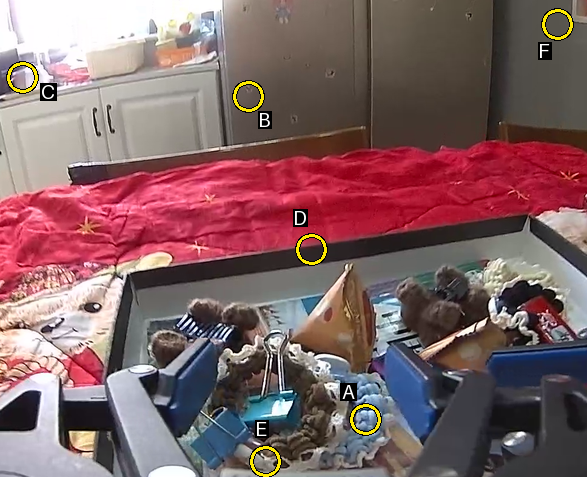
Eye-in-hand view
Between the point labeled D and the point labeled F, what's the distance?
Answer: 1316 millimeters.
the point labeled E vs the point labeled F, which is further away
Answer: The point labeled F.
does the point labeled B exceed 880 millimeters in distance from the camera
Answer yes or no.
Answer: Yes.
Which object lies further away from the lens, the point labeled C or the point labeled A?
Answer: The point labeled C.
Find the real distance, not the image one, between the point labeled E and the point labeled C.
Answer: 1895 millimeters.
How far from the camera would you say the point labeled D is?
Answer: 311 millimeters.
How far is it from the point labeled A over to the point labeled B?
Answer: 1229 millimeters.
